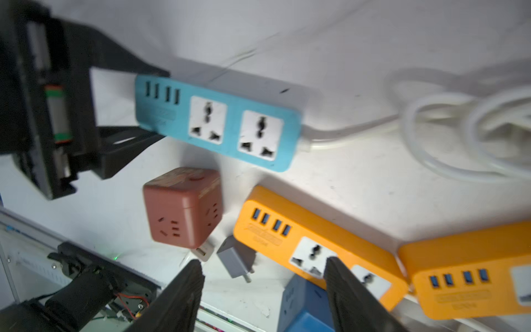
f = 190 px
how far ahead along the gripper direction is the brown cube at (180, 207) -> 6.6 centimetres.
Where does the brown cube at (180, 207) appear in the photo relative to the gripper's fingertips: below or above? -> Above.
